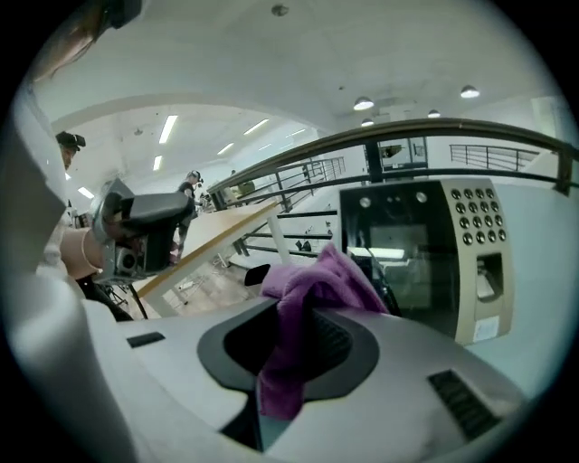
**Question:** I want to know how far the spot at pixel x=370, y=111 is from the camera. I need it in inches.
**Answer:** 136in, roughly.

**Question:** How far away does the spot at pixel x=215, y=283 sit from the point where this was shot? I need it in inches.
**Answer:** I'd estimate 56in.

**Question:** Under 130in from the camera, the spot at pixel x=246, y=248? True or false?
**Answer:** True.

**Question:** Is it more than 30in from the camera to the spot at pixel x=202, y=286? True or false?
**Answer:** True.

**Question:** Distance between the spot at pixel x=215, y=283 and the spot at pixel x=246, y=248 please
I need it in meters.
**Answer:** ~0.57m

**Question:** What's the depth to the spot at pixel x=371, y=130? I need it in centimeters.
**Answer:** Depth: 47cm.

